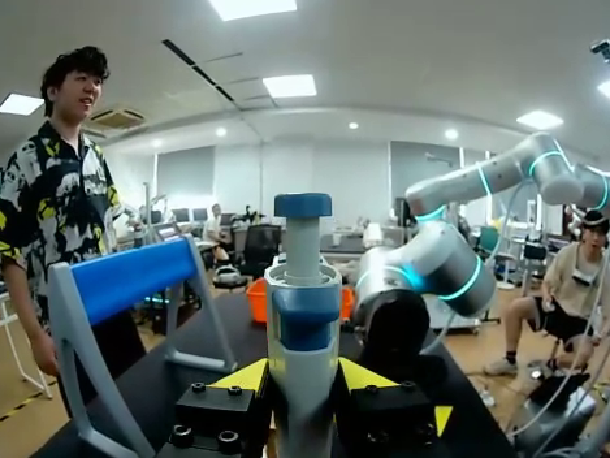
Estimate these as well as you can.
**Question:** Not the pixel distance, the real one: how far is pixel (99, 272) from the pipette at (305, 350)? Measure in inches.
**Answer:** 11.3 inches

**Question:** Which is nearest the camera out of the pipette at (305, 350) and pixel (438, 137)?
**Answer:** the pipette at (305, 350)

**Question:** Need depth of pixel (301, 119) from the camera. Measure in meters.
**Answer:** 4.227 meters

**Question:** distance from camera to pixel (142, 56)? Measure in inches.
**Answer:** 75.9 inches

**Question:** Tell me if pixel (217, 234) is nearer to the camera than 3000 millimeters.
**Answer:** no

